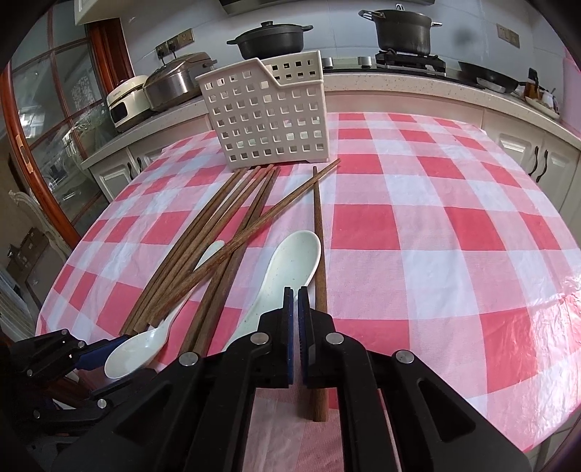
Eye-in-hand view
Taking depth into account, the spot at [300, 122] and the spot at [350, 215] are 13.3 centimeters apart.
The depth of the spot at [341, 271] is 16.0 centimeters.
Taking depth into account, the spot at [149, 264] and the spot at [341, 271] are 19.3 centimeters apart.
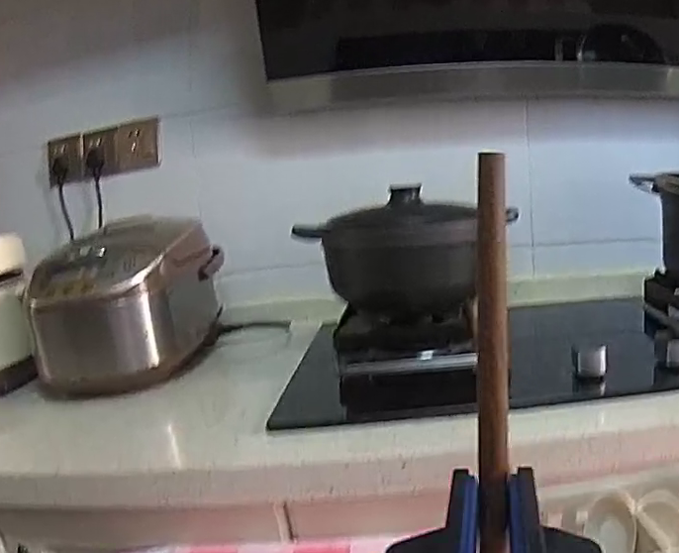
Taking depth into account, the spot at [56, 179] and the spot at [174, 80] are 31.1 centimeters apart.
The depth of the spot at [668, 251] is 78.2 centimeters.
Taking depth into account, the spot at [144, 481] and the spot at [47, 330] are 32.8 centimeters apart.
